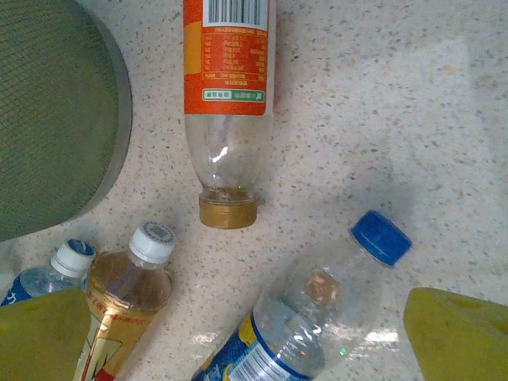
The three-part move needed to put the fingertips on the barcoded orange bottle located at (228, 13) is 0.3 inches to the left, 3.0 inches up and 5.2 inches forward.
Measured from the fingertips, the blue-capped bottle located at (307, 320) is 4.7 inches away.
